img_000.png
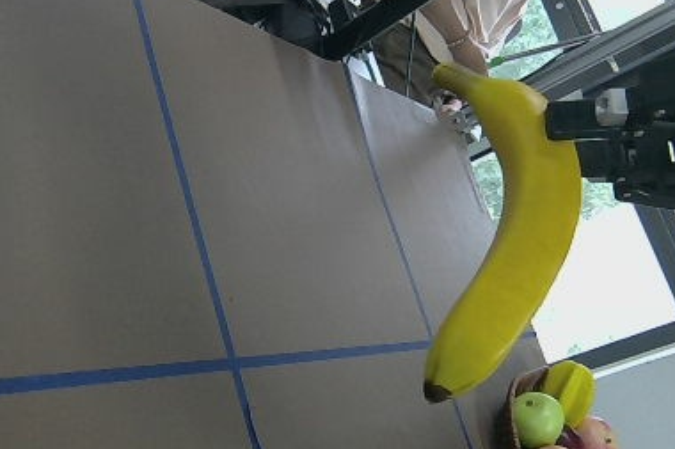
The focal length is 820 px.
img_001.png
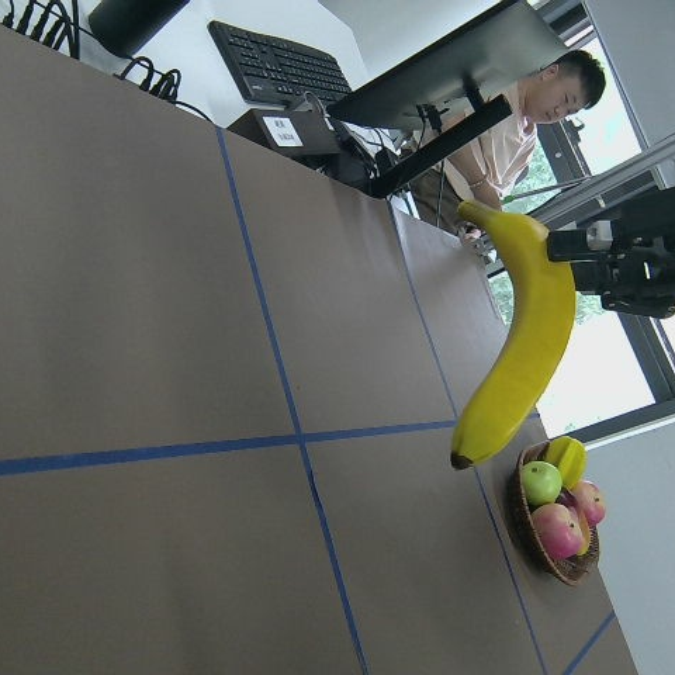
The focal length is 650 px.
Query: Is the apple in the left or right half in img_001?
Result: right
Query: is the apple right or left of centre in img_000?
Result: right
